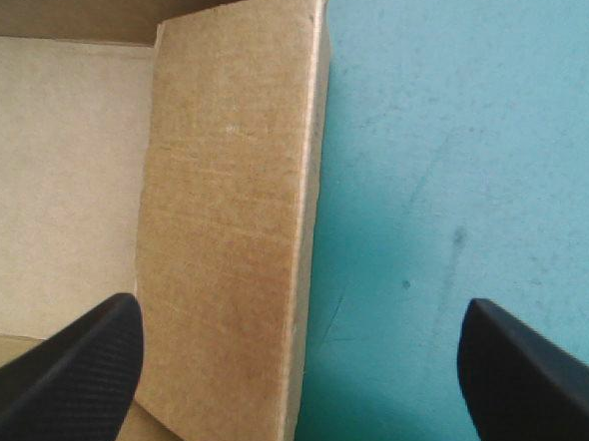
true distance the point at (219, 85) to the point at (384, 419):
0.20 m
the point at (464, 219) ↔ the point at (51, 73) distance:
0.25 m
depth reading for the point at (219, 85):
0.19 m
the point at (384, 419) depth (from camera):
0.28 m
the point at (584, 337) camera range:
0.26 m
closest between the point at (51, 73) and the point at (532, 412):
the point at (532, 412)
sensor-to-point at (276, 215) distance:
0.17 m
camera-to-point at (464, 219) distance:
0.27 m
